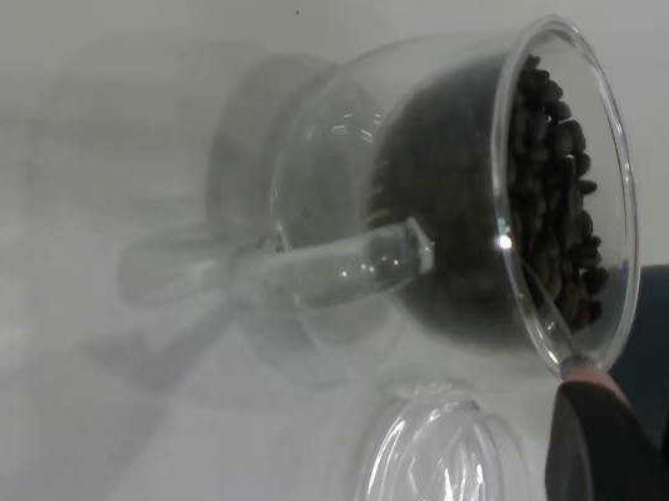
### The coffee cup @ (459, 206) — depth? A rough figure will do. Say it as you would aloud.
Seventeen centimetres

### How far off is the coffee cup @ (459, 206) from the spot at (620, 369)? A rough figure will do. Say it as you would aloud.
Twenty-three centimetres

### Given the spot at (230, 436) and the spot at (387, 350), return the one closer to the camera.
The spot at (230, 436)

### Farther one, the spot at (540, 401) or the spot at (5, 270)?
The spot at (540, 401)

